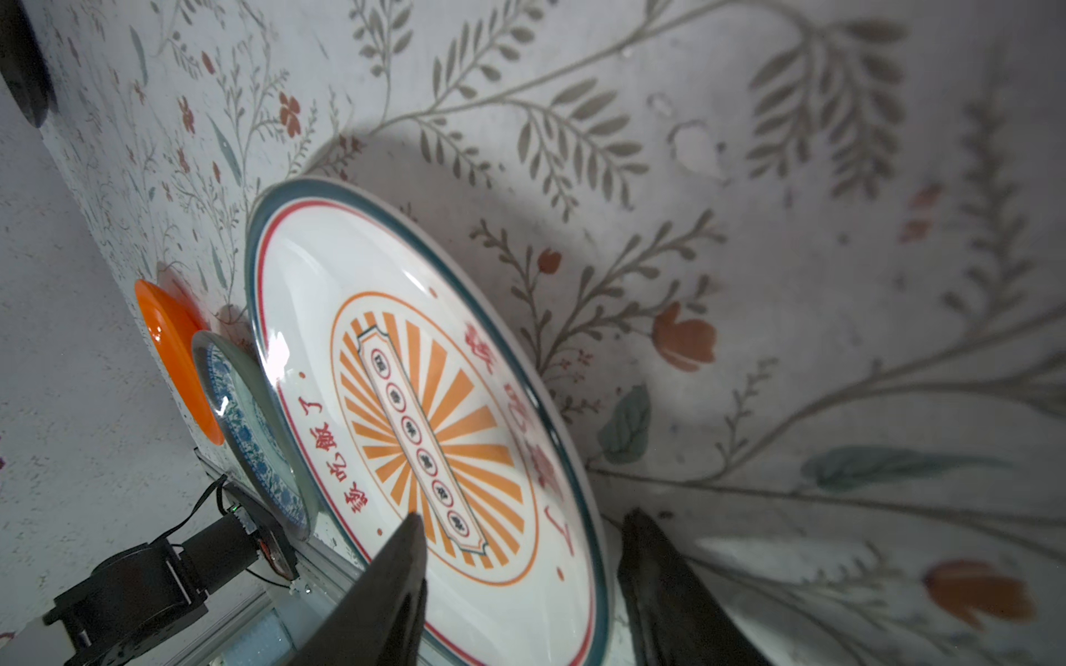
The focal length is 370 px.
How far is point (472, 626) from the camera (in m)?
0.15
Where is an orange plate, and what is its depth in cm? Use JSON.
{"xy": [172, 327], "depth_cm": 28.5}
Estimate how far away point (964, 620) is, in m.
0.06
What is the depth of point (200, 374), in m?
0.28
